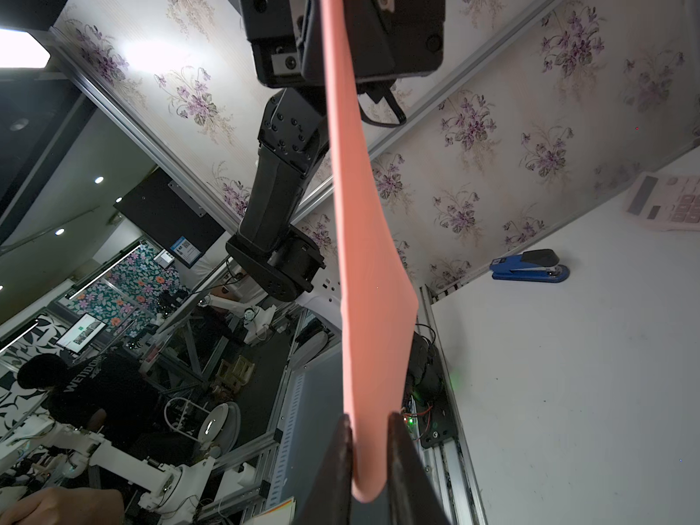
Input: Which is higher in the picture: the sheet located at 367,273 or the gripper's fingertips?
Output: In the picture, the sheet located at 367,273 appears higher than the gripper's fingertips.
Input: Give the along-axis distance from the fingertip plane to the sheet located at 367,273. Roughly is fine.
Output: 1 in or so.
